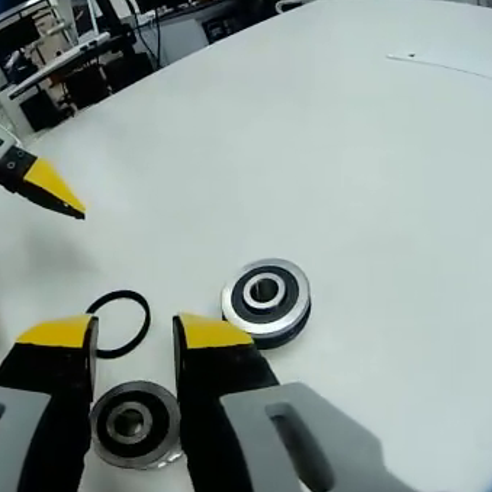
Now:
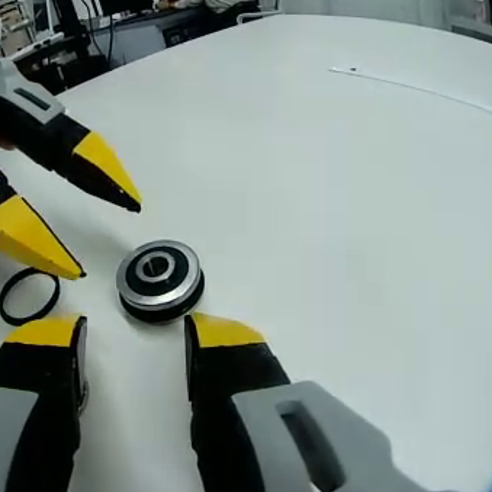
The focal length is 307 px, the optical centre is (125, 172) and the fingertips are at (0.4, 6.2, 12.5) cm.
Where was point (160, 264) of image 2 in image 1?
[267, 286]
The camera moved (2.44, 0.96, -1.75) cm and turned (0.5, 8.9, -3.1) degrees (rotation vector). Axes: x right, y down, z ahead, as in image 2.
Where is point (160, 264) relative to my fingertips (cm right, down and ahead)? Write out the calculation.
In image 1: (267, 286)
Lens distortion: too large to triangulate
Depth ≈ 14.6 cm
Right of the camera ≈ 1.7 cm
Down from the camera ≈ 4.6 cm
From the fingertips = (right, down, depth) - fingertips = (1.7, 4.6, 14.6) - (0.4, 6.2, 12.5) = (1.3, -1.6, 2.1) cm
If I closed now, would that point be between the fingertips? no
